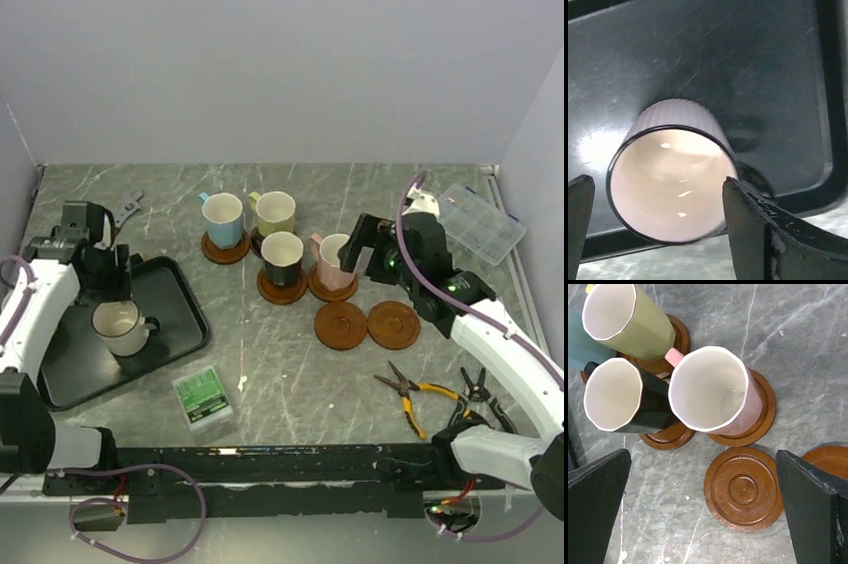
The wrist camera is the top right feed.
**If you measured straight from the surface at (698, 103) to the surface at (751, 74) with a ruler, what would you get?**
0.053 metres

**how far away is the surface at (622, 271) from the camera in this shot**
0.331 metres

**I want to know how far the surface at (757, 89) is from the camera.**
0.277 metres

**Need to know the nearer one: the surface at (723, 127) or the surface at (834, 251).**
The surface at (834, 251)

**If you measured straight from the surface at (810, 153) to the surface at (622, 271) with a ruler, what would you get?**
0.240 metres

